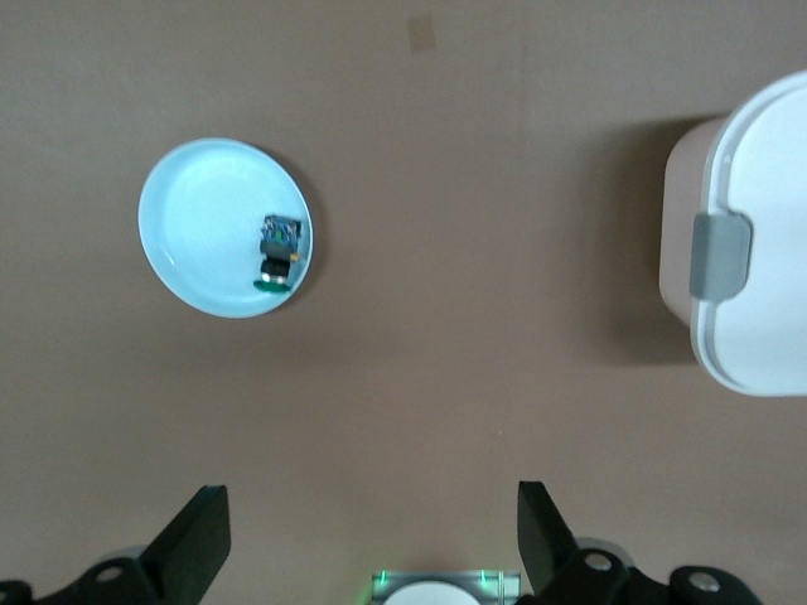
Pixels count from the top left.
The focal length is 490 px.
[request] Would the gripper have to move left or right to meet the light blue plate at column 208, row 194?
A) left B) right
[reply] A
[request] How far does the TCP still need to travel forward to reach the level of the light blue plate at column 208, row 194?
A) 14.3 inches B) 7.1 inches C) 3.6 inches D) 1.8 inches
[reply] A
[request] vertical offset, wrist-cam image, gripper line to the light blue plate at column 208, row 194
A) 5.9 inches down B) 5.9 inches up
[reply] B
